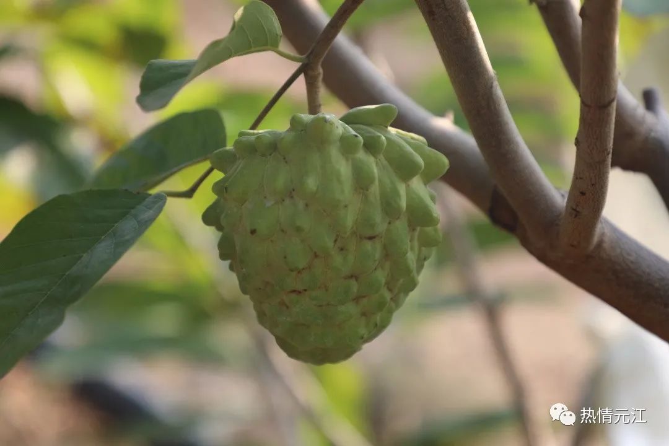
Between the green leaf at [163, 152] and the green custard apple fruit, what's closest to the camera? Reply in plain English.
The green custard apple fruit is closer to the camera.
The green custard apple fruit width? Report lengths in metres. Reply in plain English.
0.097 metres or so.
camera to the small twig at [253, 127] distance pls
Report lengths in metres. Reply in plain English.
Somewhere near 0.454 metres.
